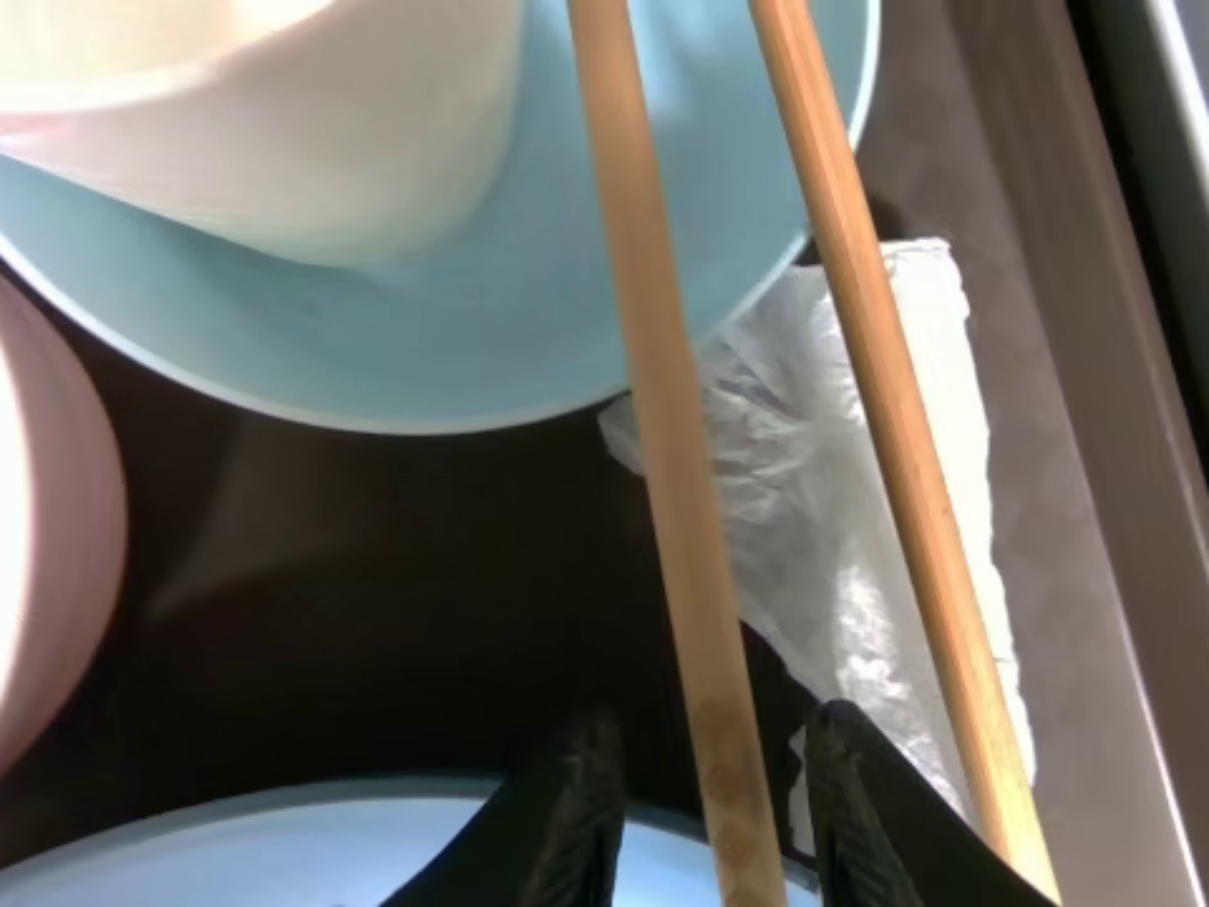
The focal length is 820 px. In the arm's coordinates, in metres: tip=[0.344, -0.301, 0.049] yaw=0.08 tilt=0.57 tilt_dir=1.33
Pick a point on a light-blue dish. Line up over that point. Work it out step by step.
Light-blue dish: at (401, 331)
Going straight down, the gripper lands at: (699, 744)
Gap right in the image ~ -0.043 m
Gap up in the image ~ 0.057 m
Image right, in the arm's axes = (cos(yaw), sin(yaw)) = (cos(0.08), sin(0.08)) = (0.997, 0.080)
Image up, in the arm's axes = (-sin(yaw), cos(yaw)) = (-0.080, 0.997)
Move = gap right * image right + gap up * image up = -0.043 * (0.997, 0.080) + 0.057 * (-0.080, 0.997) = (-0.047, 0.053) m
New position = tip + move = (0.344, -0.301) + (-0.047, 0.053) = (0.297, -0.248) m
Length of the move = sqrt((-0.047)**2 + 0.053**2) = 0.071 m
Already lined up (within 0.02 m)? 0.071 >= 0.02, so no
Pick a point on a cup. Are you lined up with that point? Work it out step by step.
Cup: at (225, 89)
Going straight down, the gripper lands at: (699, 744)
Gap right in the image ~ -0.043 m
Gap up in the image ~ 0.057 m
Image right, in the arm's axes = (cos(yaw), sin(yaw)) = (cos(0.08), sin(0.08)) = (0.997, 0.080)
Image up, in the arm's axes = (-sin(yaw), cos(yaw)) = (-0.080, 0.997)
Move = gap right * image right + gap up * image up = -0.043 * (0.997, 0.080) + 0.057 * (-0.080, 0.997) = (-0.047, 0.053) m
New position = tip + move = (0.344, -0.301) + (-0.047, 0.053) = (0.297, -0.248) m
Length of the move = sqrt((-0.047)**2 + 0.053**2) = 0.071 m
Lined up (within 0.02 m)? 0.071 >= 0.02, so no
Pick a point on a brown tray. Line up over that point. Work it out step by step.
Brown tray: at (1079, 454)
Going straight down, the gripper lands at: (699, 744)
Gap right in the image ~ 0.085 m
Gap up in the image ~ 0.040 m
Image right, in the arm's axes = (cos(yaw), sin(yaw)) = (cos(0.08), sin(0.08)) = (0.997, 0.080)
Image up, in the arm's axes = (-sin(yaw), cos(yaw)) = (-0.080, 0.997)
Move = gap right * image right + gap up * image up = 0.085 * (0.997, 0.080) + 0.040 * (-0.080, 0.997) = (0.082, 0.047) m
New position = tip + move = (0.344, -0.301) + (0.082, 0.047) = (0.426, -0.254) m
Length of the move = sqrt(0.082**2 + 0.047**2) = 0.095 m
Already lined up (within 0.02 m)? 0.095 >= 0.02, so no
